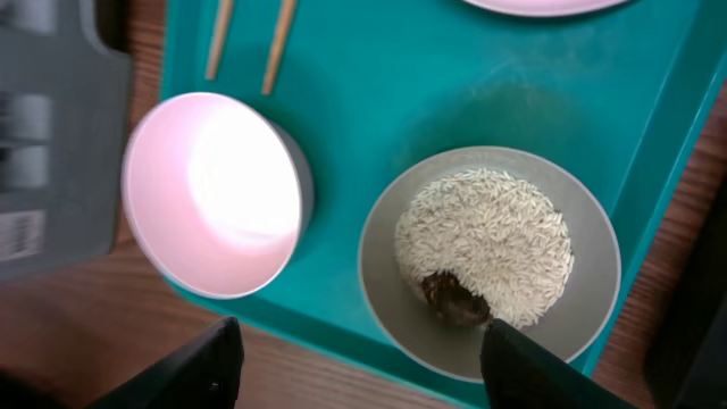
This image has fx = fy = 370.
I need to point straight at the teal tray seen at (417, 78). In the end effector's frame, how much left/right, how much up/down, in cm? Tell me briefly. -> It's 3.2 centimetres to the right and 4.8 centimetres up.
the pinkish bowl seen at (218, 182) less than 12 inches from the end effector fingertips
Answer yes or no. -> yes
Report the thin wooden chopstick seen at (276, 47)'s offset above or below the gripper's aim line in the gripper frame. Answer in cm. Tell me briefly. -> It's 6.5 centimetres up in the gripper's frame.
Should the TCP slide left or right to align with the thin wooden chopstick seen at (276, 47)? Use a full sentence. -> To grasp the thin wooden chopstick seen at (276, 47), the jaws have to slide left.
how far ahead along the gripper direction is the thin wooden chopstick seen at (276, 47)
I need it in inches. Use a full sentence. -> The fingertips would draw level with the thin wooden chopstick seen at (276, 47) after a forward move of 6.9 inches.
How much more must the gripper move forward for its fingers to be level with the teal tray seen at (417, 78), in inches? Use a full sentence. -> The along-axis distance from the fingertips to the teal tray seen at (417, 78) works out to 6.0 inches.
